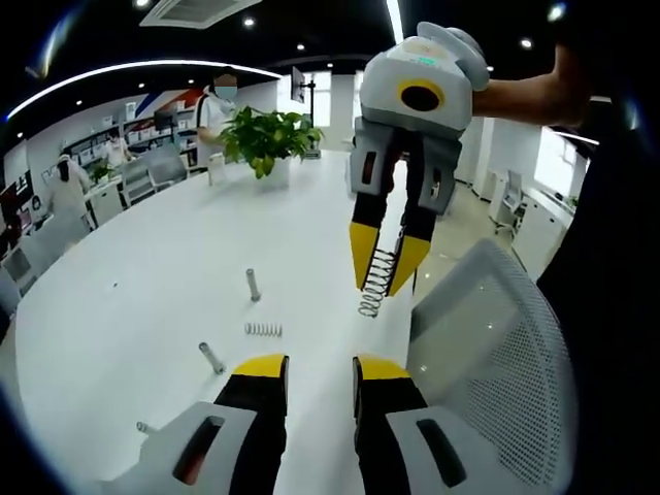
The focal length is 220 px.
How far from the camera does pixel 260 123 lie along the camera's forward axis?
623 millimetres

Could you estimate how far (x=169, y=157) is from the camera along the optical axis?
68.31 inches

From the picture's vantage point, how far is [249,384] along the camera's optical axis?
0.076 m

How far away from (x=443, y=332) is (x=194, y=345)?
0.361 metres

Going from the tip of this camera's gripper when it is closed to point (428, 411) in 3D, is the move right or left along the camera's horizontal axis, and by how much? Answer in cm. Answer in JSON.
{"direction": "right", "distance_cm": 3.2}

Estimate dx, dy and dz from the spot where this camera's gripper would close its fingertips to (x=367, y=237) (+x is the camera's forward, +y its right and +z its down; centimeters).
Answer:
(3.2, 2.6, -7.2)

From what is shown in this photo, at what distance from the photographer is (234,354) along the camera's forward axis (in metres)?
0.252

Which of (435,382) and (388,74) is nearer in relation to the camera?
(388,74)

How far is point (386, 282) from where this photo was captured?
15.8 cm

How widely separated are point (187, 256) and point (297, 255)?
10.09 inches

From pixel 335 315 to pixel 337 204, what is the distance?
44.0 centimetres

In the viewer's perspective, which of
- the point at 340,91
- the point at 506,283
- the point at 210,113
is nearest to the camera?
the point at 506,283

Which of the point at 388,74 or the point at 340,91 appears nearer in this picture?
the point at 388,74

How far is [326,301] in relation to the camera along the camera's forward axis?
0.342 meters

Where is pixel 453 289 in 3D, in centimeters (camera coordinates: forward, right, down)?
(27.3, 18.6, 4.6)

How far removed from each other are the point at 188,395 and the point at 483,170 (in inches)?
208.29

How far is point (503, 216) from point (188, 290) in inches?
144.36

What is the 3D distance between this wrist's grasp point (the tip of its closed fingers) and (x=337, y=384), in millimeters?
147

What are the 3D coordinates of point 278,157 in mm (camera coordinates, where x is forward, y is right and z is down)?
(724, -164, -363)

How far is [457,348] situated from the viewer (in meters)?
0.241

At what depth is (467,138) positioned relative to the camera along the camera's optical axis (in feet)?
12.642

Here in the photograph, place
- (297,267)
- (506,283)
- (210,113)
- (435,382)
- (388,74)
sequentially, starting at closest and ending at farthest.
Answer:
(388,74) → (506,283) → (435,382) → (297,267) → (210,113)

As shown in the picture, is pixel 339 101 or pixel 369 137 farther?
pixel 339 101

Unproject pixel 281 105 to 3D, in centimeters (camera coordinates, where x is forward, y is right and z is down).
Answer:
(483.7, -117.5, -412.5)

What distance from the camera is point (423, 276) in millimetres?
1667

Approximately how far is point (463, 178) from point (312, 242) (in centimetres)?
565.6

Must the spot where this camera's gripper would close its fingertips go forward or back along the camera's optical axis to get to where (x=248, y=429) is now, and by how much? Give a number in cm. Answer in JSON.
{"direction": "back", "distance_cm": 6.6}
